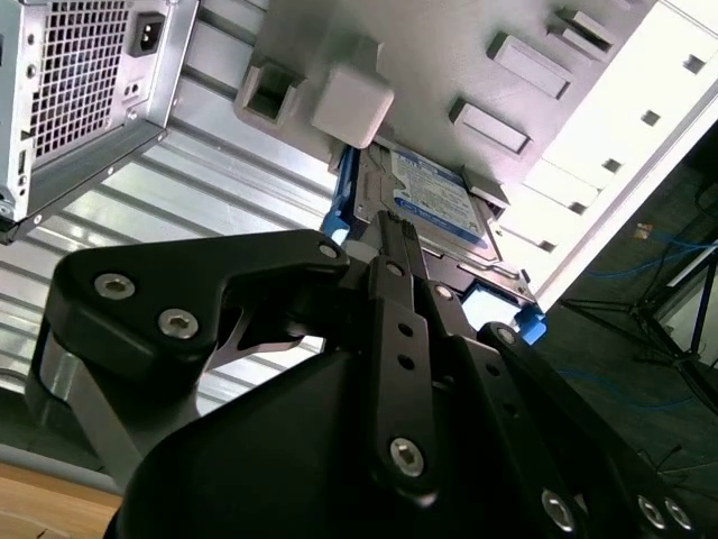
The image puts the spot at pixel 405,254 at a depth of 13.8 cm.
The distance from the spot at pixel 221,207 to the spot at pixel 498,109 is 22.7 cm.
The 3D distance between the spot at pixel 320,35 and the spot at pixel 539,87 comes to 15.0 cm.
Measured from the camera, the spot at pixel 539,87 is 29.6 cm away.
Taking depth into account, the spot at pixel 129,343 and the spot at pixel 405,254 are 8.7 cm apart.
The depth of the spot at pixel 320,35 is 29.1 cm.
In the depth comparison of the spot at pixel 498,109 and the spot at pixel 221,207, the closer one is the spot at pixel 498,109.
The z-distance from the camera to the spot at pixel 129,343 is 6.8 cm.
